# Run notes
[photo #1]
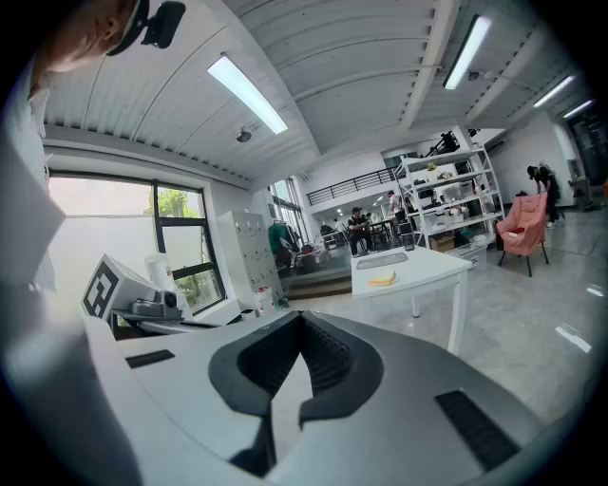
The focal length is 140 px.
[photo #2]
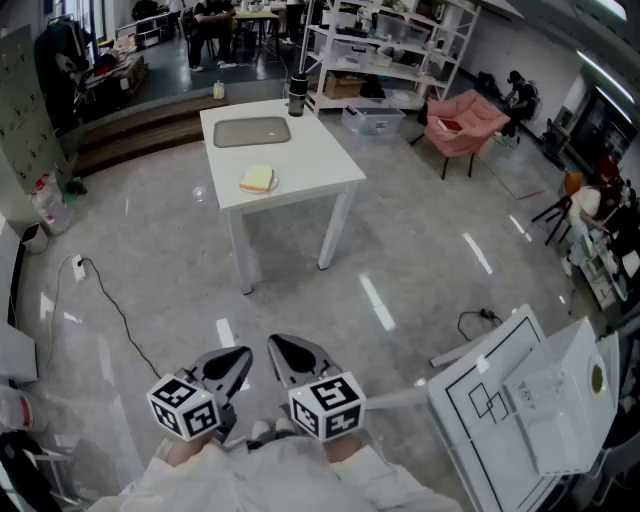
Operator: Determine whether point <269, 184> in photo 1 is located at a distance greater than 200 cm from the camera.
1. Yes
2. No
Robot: 1
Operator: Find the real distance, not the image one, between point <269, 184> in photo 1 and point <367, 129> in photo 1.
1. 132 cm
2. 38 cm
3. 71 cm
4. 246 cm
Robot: 4
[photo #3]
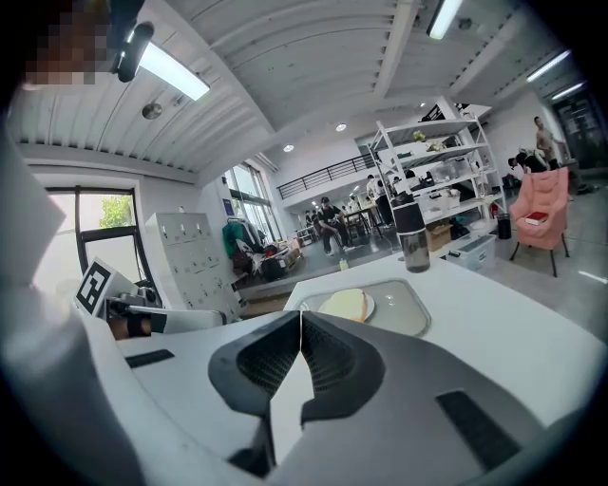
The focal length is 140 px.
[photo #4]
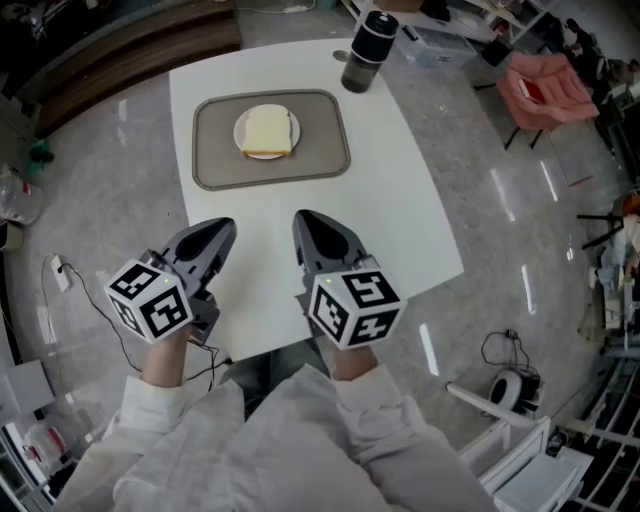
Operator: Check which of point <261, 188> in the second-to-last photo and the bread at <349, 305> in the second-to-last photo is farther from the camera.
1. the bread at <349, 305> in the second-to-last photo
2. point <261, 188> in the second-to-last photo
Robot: 2
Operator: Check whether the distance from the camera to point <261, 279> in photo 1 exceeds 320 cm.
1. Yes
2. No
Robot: 2
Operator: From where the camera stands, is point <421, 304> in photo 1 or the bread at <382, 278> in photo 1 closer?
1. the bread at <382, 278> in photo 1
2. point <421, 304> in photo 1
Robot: 1
